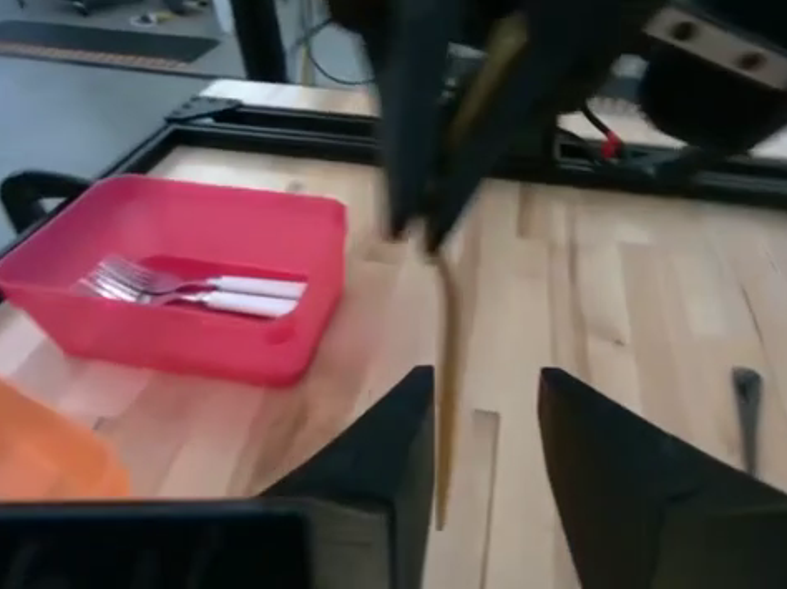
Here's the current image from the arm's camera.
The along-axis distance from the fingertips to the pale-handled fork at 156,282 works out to 10.8 inches.
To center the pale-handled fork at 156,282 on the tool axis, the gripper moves 8.6 inches to the left and 2.8 inches down.
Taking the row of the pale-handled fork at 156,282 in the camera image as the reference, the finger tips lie below it.
